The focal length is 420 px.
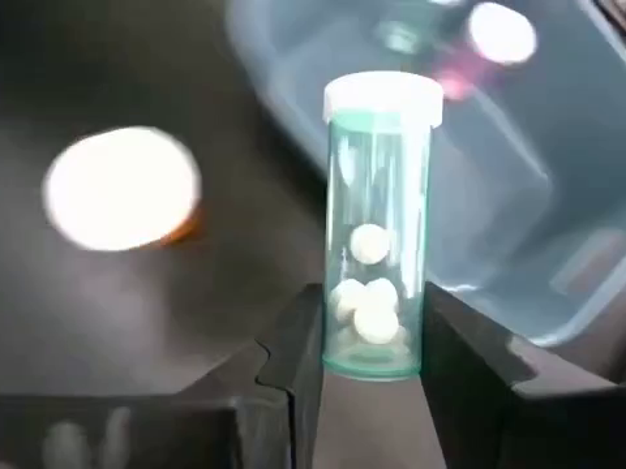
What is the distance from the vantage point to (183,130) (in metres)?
0.24

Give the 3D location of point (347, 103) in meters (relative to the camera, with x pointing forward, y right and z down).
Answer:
(0.089, 0.007, -0.028)

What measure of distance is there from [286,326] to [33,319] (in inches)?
7.61

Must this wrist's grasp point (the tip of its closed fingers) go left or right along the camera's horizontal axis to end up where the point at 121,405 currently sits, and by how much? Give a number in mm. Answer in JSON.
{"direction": "left", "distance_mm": 32}

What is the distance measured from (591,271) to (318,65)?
185 millimetres

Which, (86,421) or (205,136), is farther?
(205,136)

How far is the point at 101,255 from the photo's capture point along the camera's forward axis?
0.738ft

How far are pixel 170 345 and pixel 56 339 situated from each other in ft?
0.18

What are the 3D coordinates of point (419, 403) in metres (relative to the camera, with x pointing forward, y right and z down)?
(0.242, 0.061, 0.097)

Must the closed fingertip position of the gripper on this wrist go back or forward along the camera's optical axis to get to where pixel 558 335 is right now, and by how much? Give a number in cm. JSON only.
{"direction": "forward", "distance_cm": 6.8}

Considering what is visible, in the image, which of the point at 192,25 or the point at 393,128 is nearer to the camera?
the point at 393,128

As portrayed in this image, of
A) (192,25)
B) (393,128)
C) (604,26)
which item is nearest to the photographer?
(393,128)

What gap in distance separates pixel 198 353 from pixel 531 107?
23.9cm

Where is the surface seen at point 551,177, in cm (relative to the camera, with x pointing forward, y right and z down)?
(26.1, 15.1, -3.6)

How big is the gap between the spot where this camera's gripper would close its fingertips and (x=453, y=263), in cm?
15.4

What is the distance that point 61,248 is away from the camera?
22.2 centimetres

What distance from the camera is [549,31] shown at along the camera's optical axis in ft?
0.70

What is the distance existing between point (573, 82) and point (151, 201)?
221 mm

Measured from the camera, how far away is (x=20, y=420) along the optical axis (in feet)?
0.12

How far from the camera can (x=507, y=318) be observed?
0.20 m

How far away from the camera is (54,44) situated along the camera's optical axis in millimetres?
232

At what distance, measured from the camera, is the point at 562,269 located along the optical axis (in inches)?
8.60

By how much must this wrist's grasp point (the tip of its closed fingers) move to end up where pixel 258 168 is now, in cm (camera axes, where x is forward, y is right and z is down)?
(13.3, -4.6, -5.5)

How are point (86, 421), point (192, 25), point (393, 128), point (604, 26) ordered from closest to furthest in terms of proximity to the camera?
1. point (86, 421)
2. point (393, 128)
3. point (604, 26)
4. point (192, 25)

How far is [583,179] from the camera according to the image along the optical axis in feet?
0.81

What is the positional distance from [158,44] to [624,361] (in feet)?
1.13

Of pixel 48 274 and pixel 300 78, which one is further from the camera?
pixel 300 78
